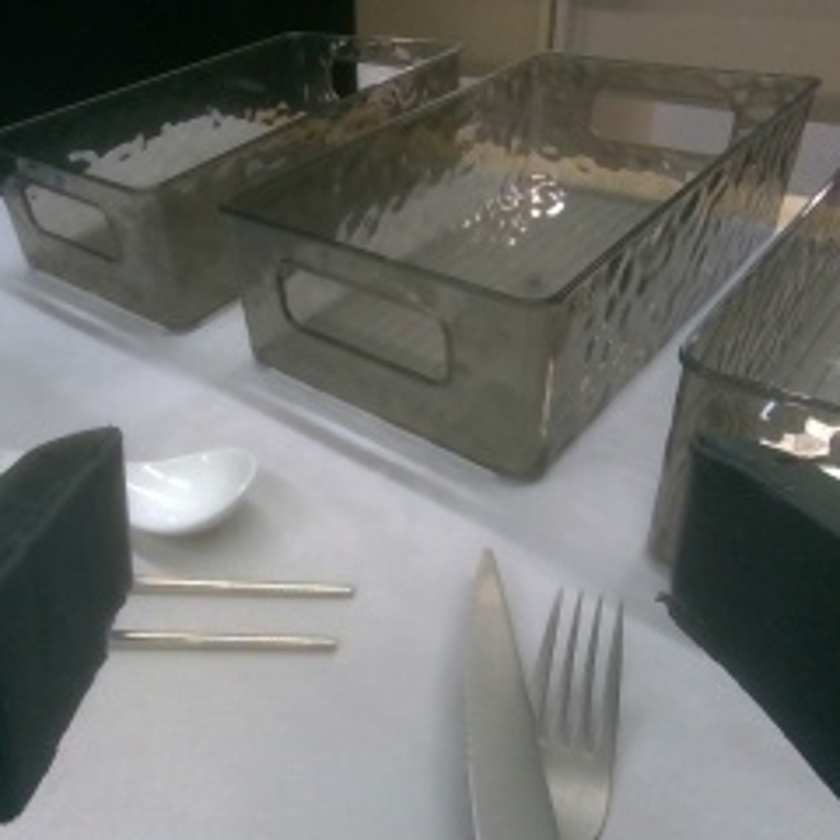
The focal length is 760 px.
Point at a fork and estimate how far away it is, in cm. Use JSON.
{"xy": [575, 698], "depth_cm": 20.9}
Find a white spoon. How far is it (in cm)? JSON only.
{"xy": [187, 491], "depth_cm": 28.5}
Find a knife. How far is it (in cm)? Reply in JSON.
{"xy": [505, 761], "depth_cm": 19.0}
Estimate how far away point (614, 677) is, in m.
0.21
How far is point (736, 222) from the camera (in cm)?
34.5
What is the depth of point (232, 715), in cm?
21.5
